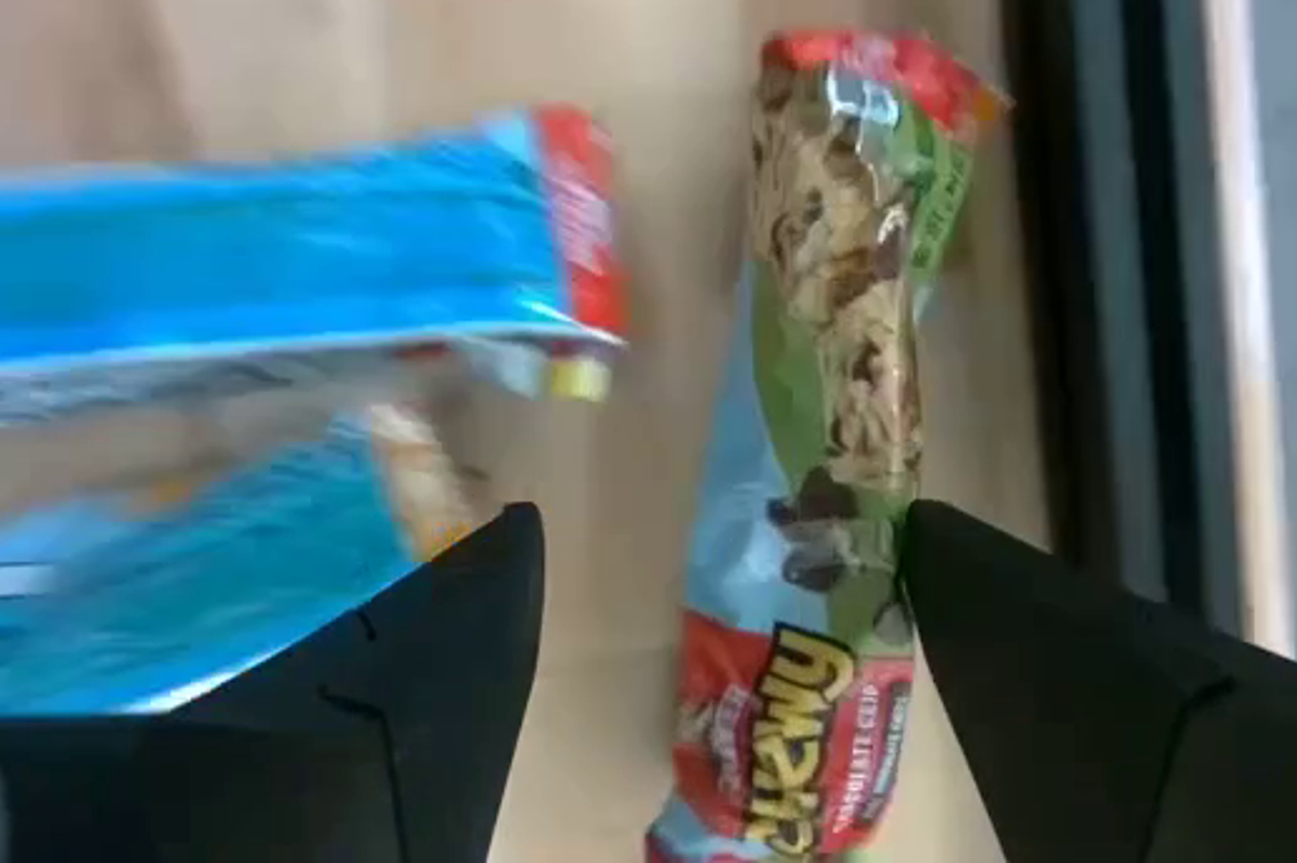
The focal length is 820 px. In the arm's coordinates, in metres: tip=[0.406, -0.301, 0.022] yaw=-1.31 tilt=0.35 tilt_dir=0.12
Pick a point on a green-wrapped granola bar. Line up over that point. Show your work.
Green-wrapped granola bar: pixel (836, 412)
Spot straight below the gripper: (742, 540)
Gap right in the picture ≈ 0.012 m
Gap up in the picture ≈ 0.018 m
Picture right, in the arm's axes = (cos(yaw), sin(yaw)) = (cos(-1.31), sin(-1.31)) = (0.258, -0.966)
Picture up, in the arm's axes = (-sin(yaw), cos(yaw)) = (0.966, 0.258)
Move = gap right · picture right + gap up · picture up = 0.012 · (0.258, -0.966) + 0.018 · (0.966, 0.258) = (0.020, -0.007) m
Goal = tip + move = (0.406, -0.301) + (0.020, -0.007) = (0.426, -0.308) m
Distance to move = √(0.020² + (-0.007)²) = 0.021 m
Lined up before the move (within 0.02 m)? 0.021 ≥ 0.02, so no
